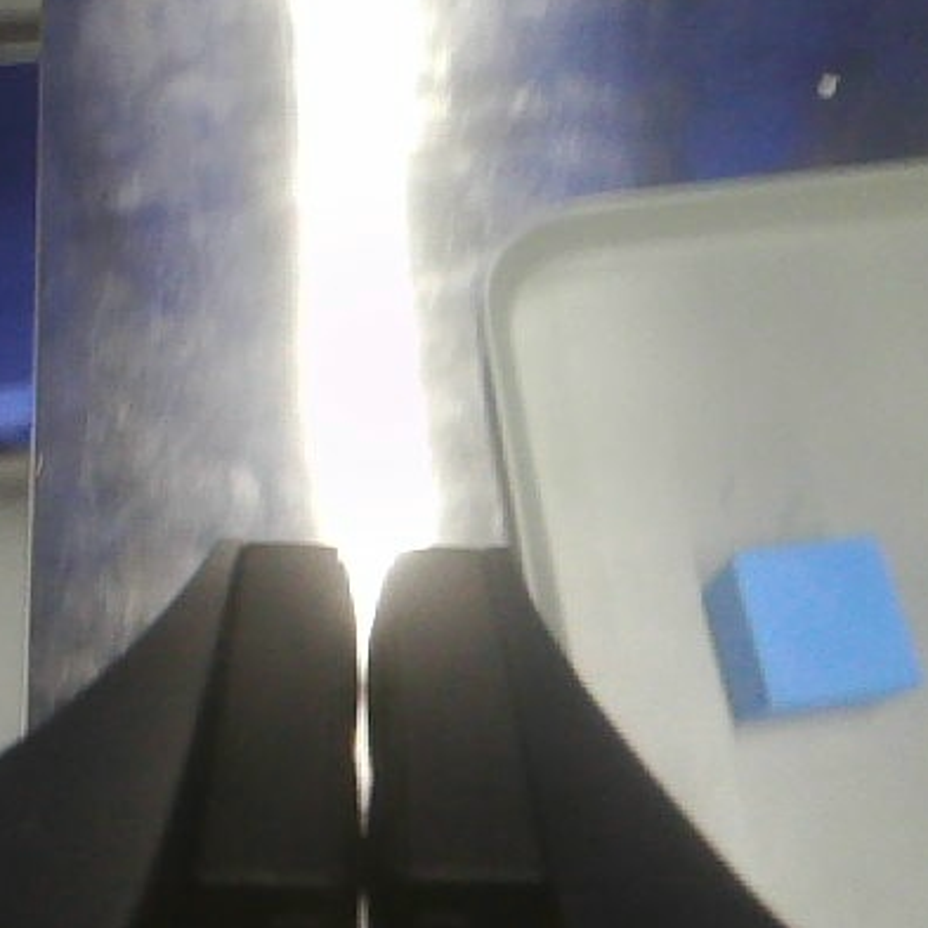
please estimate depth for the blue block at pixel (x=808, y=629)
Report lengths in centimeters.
around 27.0 centimeters
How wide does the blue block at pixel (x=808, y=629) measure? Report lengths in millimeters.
around 44 millimeters
